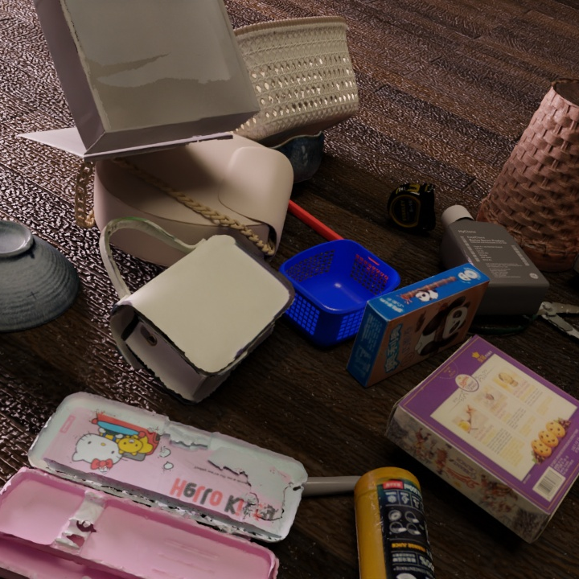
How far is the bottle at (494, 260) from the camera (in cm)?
87.3
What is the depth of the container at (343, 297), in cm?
75.9
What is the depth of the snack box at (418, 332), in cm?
73.1
